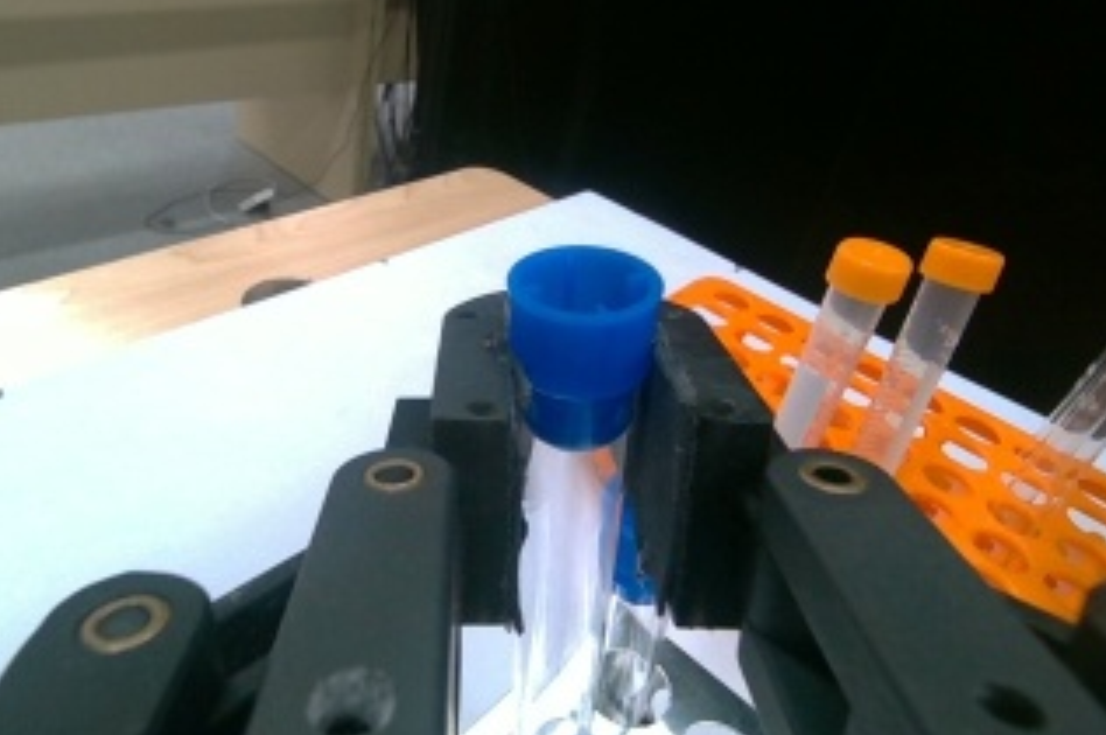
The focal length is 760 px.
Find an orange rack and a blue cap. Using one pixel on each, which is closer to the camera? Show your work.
Orange rack: pixel (1044, 547), depth ≈ 24.9 cm
Blue cap: pixel (586, 288), depth ≈ 10.4 cm
Depths: 10.4 < 24.9
Closer to the camera: blue cap
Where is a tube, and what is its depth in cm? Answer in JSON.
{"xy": [960, 264], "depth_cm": 22.9}
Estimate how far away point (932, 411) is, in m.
0.311
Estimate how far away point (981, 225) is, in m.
0.922
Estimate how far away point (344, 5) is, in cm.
164.6
